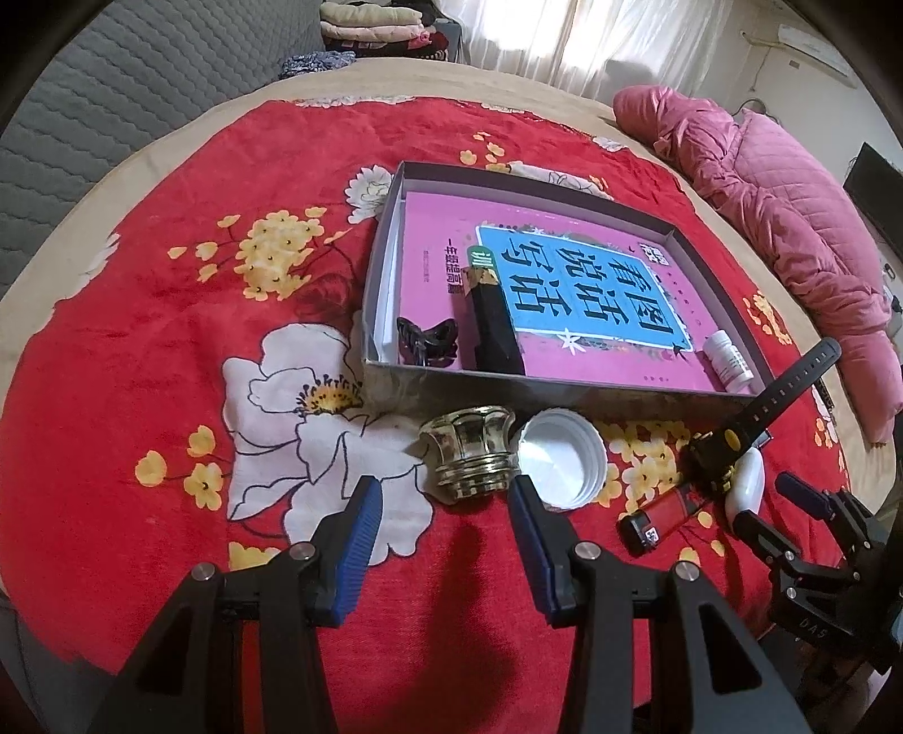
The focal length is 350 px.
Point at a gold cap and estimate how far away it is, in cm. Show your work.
Position in the image: (470, 454)
Endpoints: (462, 410), (482, 494)
Size in the image = sqrt((482 - 462)^2 + (494 - 410)^2) = 86 px
Real size ≈ 3.5 cm
Distance = focal length * real size / size in the image = 350 * 3.5 / 86 = 14.2 cm
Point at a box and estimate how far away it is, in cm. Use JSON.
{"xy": [541, 389], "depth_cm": 14.9}
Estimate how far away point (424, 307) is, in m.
0.195
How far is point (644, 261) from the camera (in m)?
0.280
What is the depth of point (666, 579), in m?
0.064
